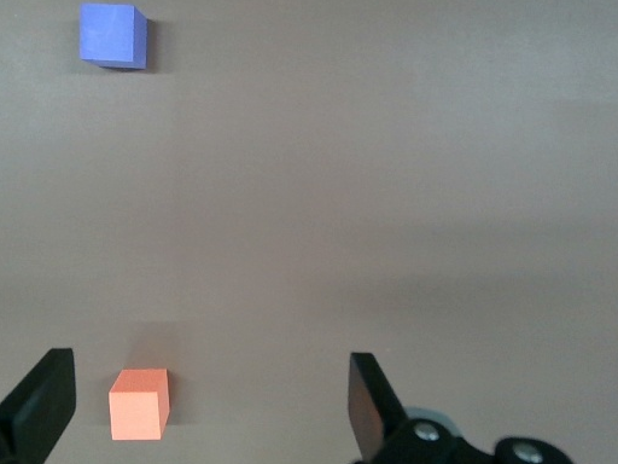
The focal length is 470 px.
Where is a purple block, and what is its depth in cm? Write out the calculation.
Location: (112, 34)
Edge pixels: (79, 36), (147, 36)
Size in pixels = 147 − 79 = 68 px
True size ≈ 7.8 cm
Distance from the camera = focal length × true size ÷ size in pixels = 470 × 7.8 ÷ 68 = 53.9 cm
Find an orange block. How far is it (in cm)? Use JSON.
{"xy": [138, 404], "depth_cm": 56.4}
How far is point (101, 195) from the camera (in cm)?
59.0
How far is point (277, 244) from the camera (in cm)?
59.5
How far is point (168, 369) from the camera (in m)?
0.619
